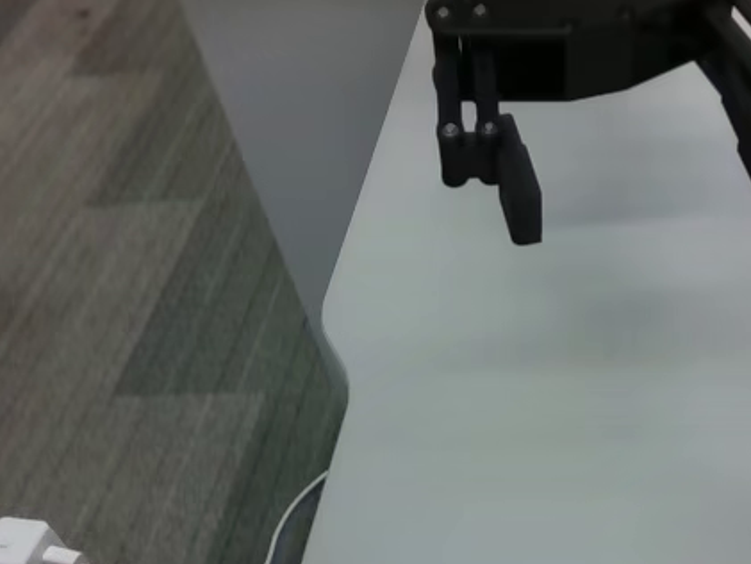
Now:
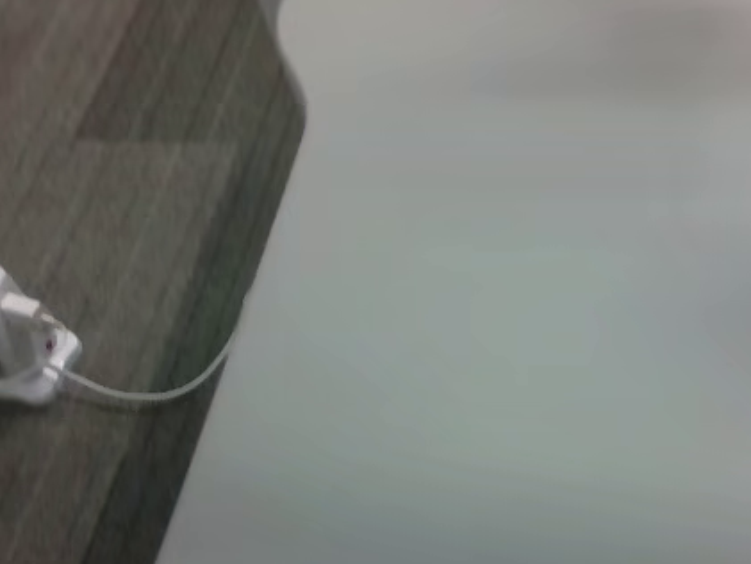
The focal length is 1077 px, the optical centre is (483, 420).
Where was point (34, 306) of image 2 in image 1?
[74, 556]
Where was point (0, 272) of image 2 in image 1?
[44, 525]
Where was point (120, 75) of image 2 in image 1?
[156, 336]
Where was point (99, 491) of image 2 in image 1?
out of view
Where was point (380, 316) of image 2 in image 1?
out of view
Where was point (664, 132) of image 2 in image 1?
[653, 398]
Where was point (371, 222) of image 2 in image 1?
[410, 484]
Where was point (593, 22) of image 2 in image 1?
[586, 308]
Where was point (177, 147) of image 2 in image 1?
[208, 398]
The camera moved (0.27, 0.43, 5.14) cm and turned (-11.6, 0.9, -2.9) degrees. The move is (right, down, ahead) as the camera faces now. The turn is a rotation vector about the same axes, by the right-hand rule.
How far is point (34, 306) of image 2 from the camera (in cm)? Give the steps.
In image 1: (74, 556)
Lens distortion: small
Without the rotation = (74, 556) rotated by (11.6, -0.9, 2.9) degrees = (55, 316)
Shift in x = 55 - 34 = 21 px
Pixels from centre = 55 - 483 = -428 px
Depth = (focal length * move right - pixels from centre * move ahead) / shift = (1077 * 0.27 - (-428) * 5.14) / 21 = (290.79 - (-2199.92)) / 21 = 2490.71 / 21 = 118.6 cm
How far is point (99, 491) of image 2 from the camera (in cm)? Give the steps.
In image 1: out of view, so can't triangulate
Depth by eye ~ 119.5 cm
